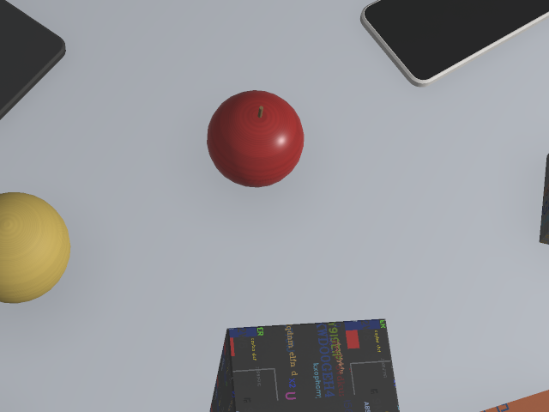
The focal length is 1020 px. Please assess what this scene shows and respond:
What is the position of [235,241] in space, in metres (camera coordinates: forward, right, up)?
(0.664, -0.026, -0.023)

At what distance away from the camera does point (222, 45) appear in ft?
2.392

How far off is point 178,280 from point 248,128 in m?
0.107

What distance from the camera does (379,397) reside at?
42.0 cm

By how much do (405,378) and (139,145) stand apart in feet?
0.768

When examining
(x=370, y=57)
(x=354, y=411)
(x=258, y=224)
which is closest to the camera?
(x=354, y=411)

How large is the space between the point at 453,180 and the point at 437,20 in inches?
5.08

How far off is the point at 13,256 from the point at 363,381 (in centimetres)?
24.6

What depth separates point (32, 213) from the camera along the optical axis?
589 millimetres

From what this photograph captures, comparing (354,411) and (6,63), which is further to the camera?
(6,63)

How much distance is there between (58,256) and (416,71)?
0.292m

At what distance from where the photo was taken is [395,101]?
2.378ft

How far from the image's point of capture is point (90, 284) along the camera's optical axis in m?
0.640

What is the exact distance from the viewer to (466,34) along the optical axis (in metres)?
0.747

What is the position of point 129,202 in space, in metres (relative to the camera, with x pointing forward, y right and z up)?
(0.668, -0.096, 0.003)

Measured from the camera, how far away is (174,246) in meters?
0.658

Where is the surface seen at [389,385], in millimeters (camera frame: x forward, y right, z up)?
(423, 48, -75)

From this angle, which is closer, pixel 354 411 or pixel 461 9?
pixel 354 411

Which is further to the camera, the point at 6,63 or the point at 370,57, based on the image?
the point at 370,57

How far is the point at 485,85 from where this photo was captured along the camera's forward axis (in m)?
0.739

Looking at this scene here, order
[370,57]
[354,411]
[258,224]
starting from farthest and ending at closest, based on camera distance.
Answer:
1. [370,57]
2. [258,224]
3. [354,411]

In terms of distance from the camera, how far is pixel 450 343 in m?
0.650

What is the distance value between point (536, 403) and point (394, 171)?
0.602 feet
